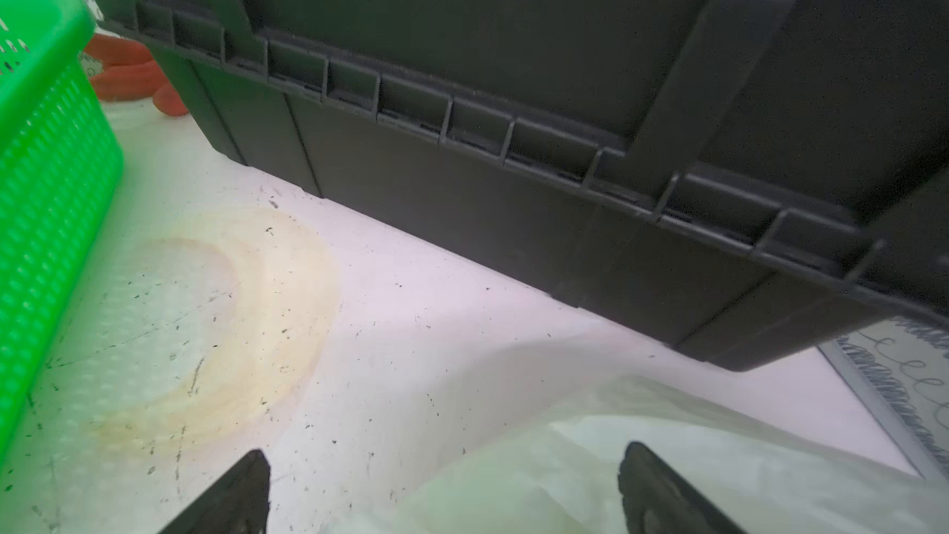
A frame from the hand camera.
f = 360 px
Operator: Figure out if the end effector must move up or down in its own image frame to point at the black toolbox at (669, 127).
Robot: up
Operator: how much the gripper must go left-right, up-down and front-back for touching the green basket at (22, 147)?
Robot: left 20.6 centimeters, then up 5.5 centimeters, then forward 11.7 centimeters
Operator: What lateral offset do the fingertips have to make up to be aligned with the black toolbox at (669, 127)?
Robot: right 7.4 centimeters
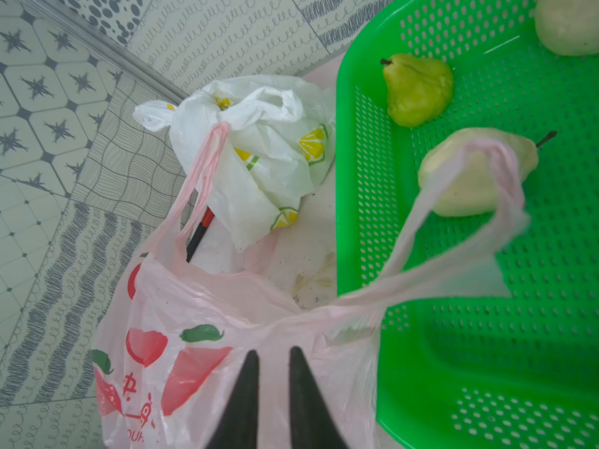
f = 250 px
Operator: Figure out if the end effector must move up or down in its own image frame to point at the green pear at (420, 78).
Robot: up
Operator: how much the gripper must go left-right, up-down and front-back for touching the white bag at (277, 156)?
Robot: right 0.7 centimeters, then up 1.1 centimeters, then forward 26.2 centimeters
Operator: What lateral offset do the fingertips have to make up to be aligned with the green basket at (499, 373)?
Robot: right 18.2 centimeters
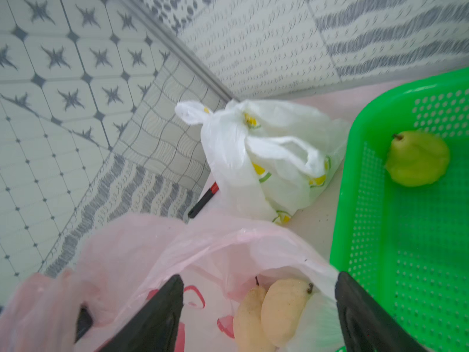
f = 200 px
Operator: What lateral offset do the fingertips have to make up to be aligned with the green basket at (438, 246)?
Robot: right 21.9 centimeters
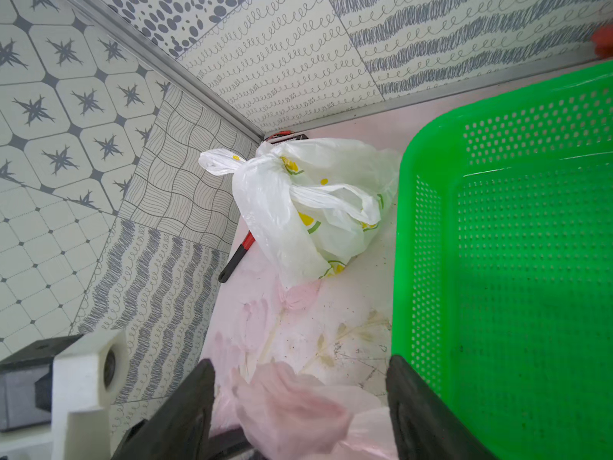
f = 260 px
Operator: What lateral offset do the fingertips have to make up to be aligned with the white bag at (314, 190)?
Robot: right 1.8 centimeters
